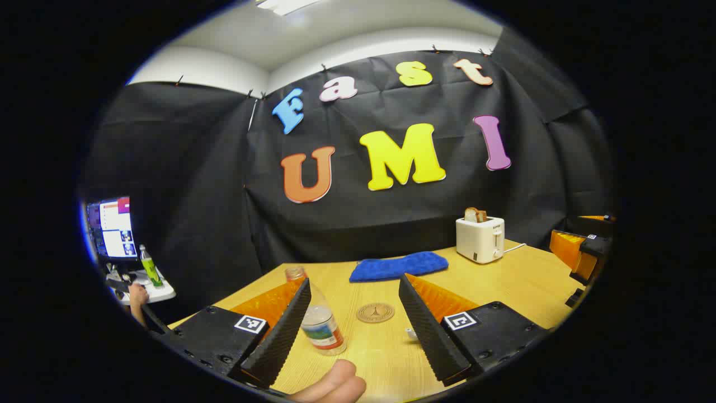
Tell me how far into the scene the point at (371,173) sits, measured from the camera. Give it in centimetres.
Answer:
72.1
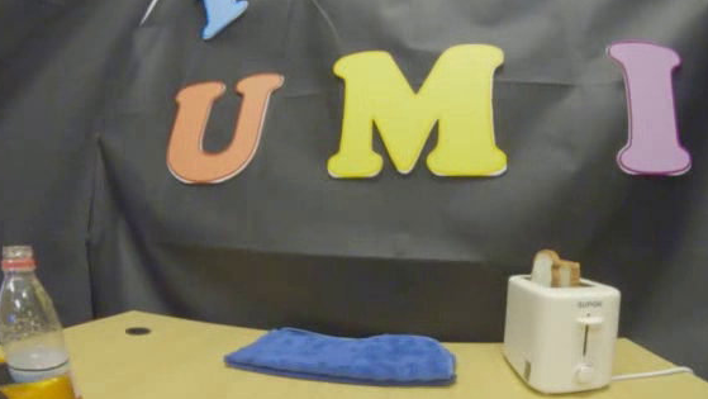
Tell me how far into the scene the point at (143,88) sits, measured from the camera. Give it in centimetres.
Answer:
106.4
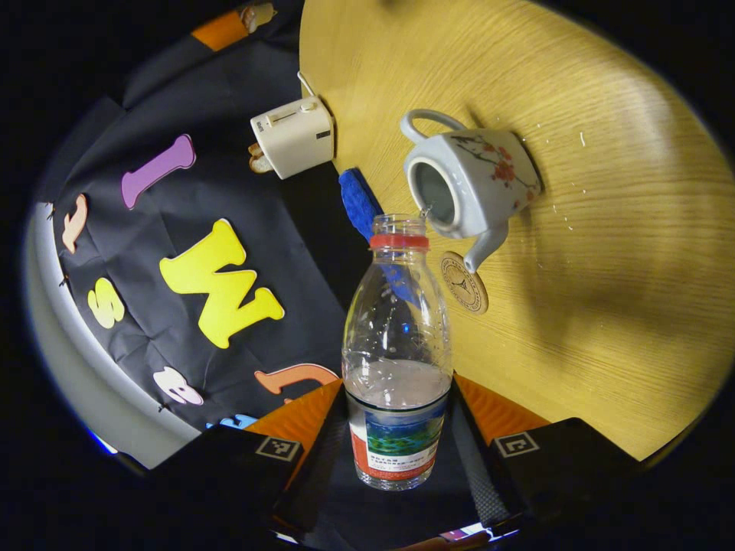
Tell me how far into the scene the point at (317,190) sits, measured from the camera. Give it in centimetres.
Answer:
61.1
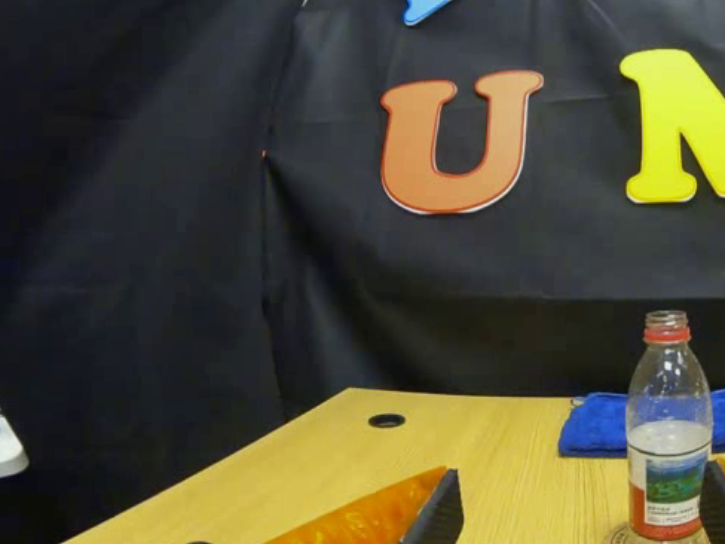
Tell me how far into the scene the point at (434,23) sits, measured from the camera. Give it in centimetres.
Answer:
81.3
